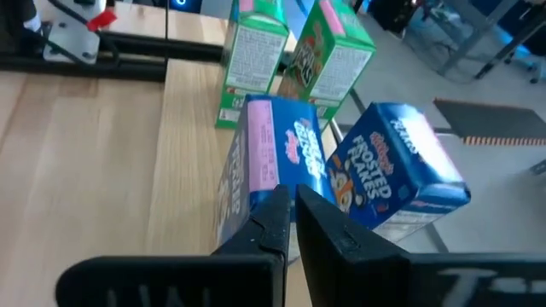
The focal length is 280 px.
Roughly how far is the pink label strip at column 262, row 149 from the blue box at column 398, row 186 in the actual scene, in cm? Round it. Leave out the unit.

9

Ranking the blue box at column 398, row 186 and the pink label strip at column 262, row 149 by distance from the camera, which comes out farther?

blue box

